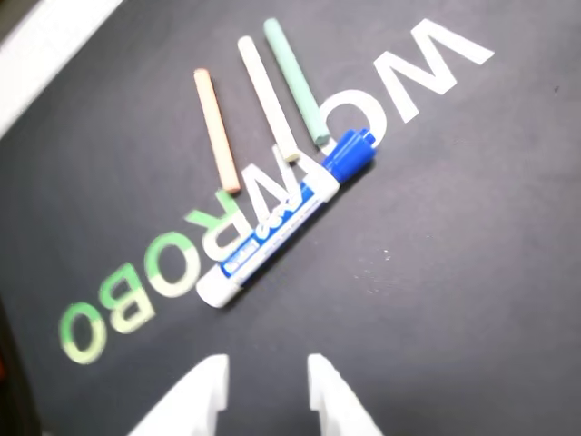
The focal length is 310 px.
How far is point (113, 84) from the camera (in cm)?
22.3
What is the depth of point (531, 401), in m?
0.134
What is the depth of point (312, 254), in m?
0.168
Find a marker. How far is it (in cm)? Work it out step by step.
Pixel: (224, 279)
Opposite edges: (204, 300), (370, 134)
Size in pixels = √((370 - 204)² + (300 - 134)²) = 235 px
Real size ≈ 11.9 cm
Depth = focal length × real size / size in pixels = 310 × 11.9 / 235 = 15.7 cm
